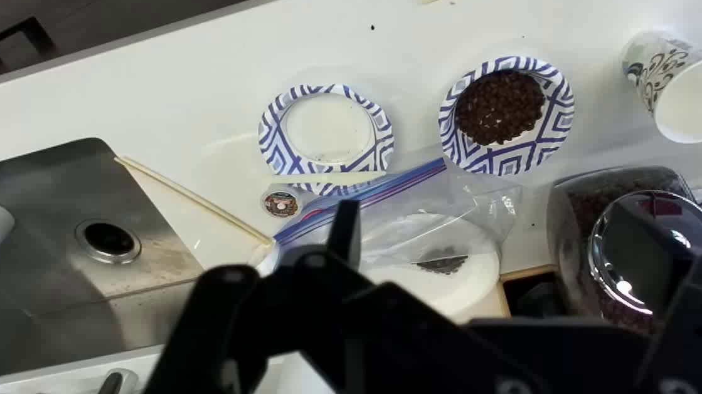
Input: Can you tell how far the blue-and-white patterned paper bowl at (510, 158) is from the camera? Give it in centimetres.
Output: 55.5
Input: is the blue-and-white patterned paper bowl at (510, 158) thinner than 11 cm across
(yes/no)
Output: No
